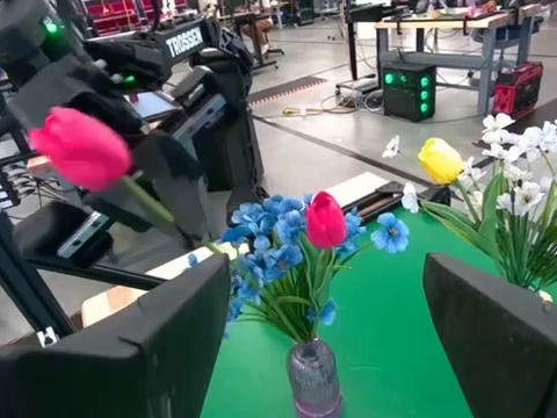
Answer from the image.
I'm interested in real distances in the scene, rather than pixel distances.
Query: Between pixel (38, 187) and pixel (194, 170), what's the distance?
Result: ~188.4 cm
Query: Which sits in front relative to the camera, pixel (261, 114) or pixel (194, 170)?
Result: pixel (194, 170)
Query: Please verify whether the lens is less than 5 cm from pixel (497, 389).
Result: no
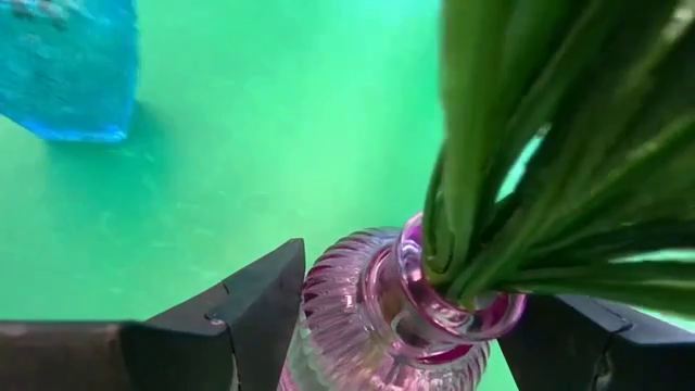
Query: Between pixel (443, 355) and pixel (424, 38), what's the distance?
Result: ~36.6 cm
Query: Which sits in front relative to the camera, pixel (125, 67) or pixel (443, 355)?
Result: pixel (443, 355)
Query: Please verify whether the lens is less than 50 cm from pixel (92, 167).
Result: yes
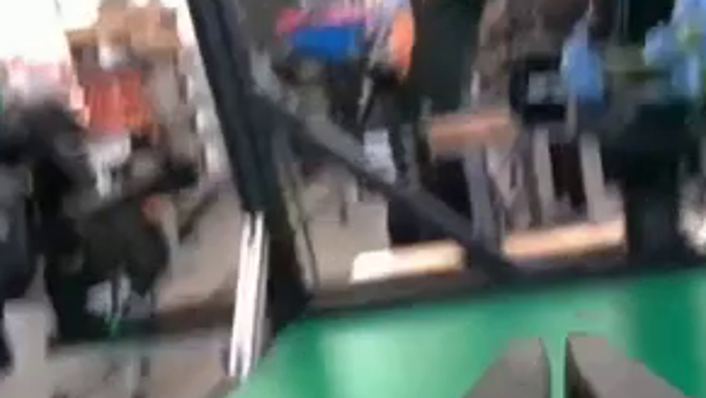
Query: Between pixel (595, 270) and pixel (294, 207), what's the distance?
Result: ~30.3 cm
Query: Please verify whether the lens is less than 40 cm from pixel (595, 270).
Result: no
